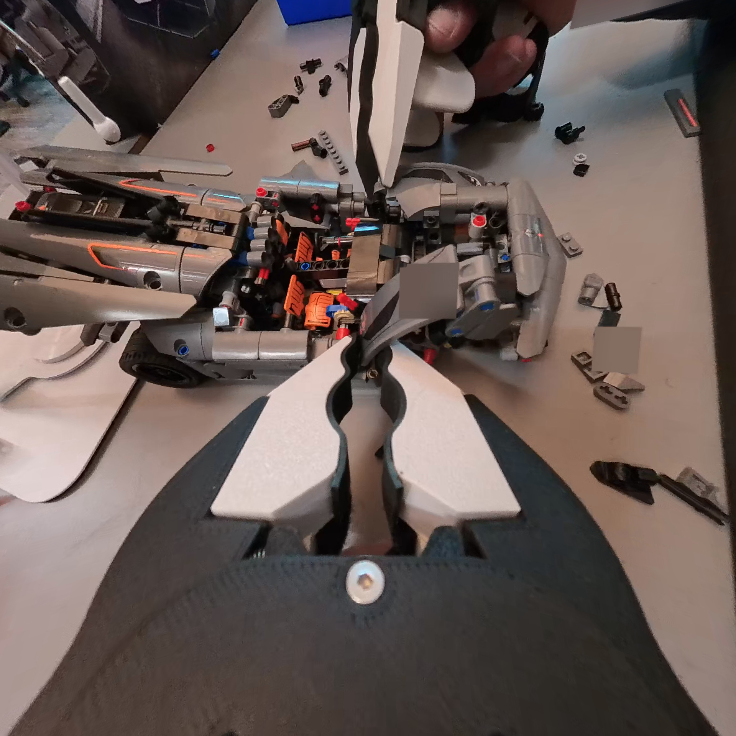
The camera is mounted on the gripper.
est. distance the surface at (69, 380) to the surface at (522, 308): 12.0 inches
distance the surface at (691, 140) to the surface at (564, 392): 8.0 inches
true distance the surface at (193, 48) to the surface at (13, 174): 12.6 inches
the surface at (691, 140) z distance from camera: 8.0 inches
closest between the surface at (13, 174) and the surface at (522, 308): The surface at (522, 308)
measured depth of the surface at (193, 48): 14.9 inches
